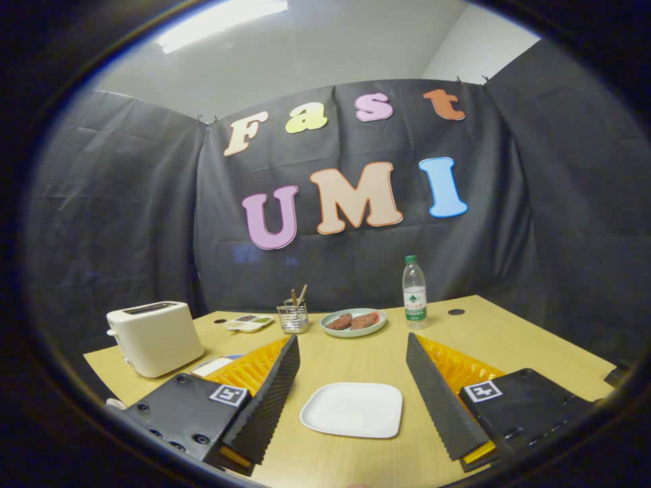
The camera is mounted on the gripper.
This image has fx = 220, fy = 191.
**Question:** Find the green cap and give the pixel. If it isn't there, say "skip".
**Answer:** (411, 259)

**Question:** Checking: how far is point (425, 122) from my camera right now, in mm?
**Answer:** Depth: 902 millimeters.

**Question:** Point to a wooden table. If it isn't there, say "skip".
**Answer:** (500, 339)

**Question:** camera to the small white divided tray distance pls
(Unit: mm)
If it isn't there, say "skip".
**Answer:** Approximately 765 millimeters.

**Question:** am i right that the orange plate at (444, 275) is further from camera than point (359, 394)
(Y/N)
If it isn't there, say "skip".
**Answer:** skip

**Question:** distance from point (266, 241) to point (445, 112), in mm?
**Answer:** About 1240 millimeters apart.

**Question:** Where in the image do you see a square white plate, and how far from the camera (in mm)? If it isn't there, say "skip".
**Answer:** (352, 409), 252 millimeters

